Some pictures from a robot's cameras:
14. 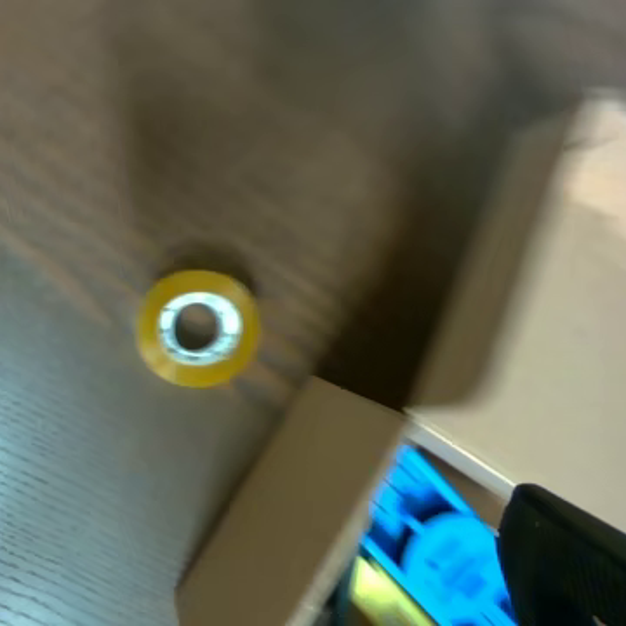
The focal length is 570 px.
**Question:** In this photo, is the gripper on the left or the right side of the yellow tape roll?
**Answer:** right

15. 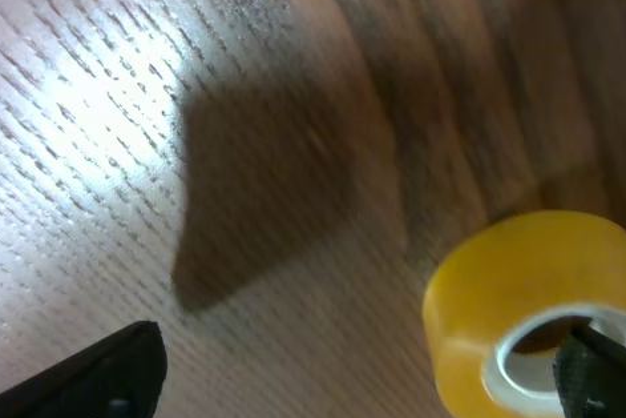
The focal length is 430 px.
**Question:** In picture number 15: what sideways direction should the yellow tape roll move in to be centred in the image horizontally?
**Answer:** left

